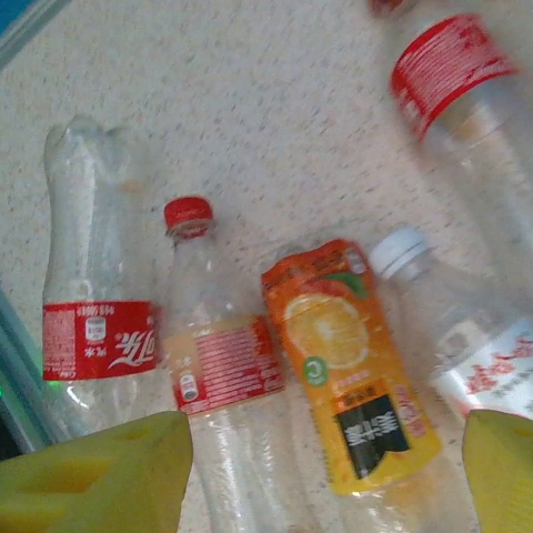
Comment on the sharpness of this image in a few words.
Somewhat blurry, especially toward the upper right.
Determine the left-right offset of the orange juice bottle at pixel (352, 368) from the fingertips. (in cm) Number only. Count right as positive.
1.4
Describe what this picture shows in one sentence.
Several empty clear plastic drink bottles, with red, orange and white labels, lie on a pale speckled surface in front of two yellow gripper fingers.
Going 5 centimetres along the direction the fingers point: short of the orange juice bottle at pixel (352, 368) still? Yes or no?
Yes
